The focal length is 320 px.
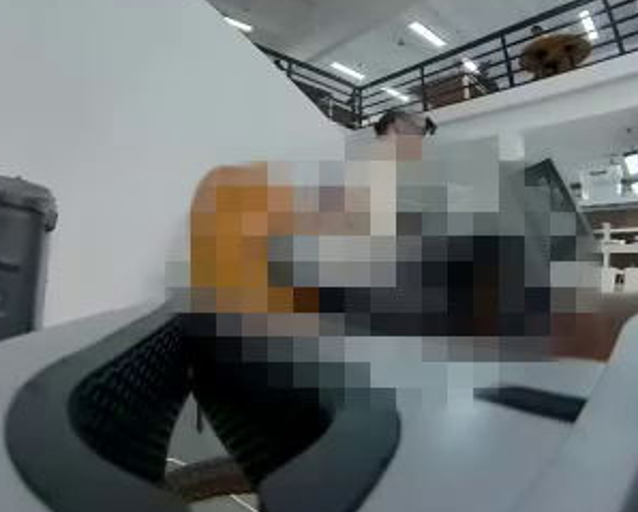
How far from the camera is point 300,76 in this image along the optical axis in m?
4.76

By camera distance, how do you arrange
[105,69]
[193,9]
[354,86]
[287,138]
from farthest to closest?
[354,86]
[287,138]
[193,9]
[105,69]

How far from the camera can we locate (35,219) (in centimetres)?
98.1

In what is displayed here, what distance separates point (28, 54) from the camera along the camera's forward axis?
115.7 centimetres

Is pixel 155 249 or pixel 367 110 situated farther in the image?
pixel 367 110

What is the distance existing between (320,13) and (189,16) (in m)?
5.45

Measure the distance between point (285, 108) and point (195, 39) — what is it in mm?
954

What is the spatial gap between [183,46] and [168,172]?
3.213 feet

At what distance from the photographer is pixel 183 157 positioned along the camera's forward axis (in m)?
2.01

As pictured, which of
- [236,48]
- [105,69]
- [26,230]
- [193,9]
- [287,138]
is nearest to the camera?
[26,230]

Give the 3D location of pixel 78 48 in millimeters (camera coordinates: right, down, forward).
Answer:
(-1469, -1279, 1363)

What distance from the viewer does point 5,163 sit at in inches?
48.66

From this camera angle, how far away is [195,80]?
1977 millimetres

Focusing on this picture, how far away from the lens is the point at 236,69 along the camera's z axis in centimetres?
219.2

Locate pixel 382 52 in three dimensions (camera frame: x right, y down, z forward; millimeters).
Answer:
(1825, -4590, 7082)

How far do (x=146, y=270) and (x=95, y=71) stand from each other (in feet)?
4.62

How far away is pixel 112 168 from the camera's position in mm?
1692

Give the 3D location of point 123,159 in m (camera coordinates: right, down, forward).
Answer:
(-1.211, -0.564, 1.729)

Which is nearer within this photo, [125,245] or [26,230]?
[26,230]

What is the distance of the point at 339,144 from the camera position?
9.962 ft

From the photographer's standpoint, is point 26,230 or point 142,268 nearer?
point 26,230

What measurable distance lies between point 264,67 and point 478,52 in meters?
3.90

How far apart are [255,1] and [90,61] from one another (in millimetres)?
5862
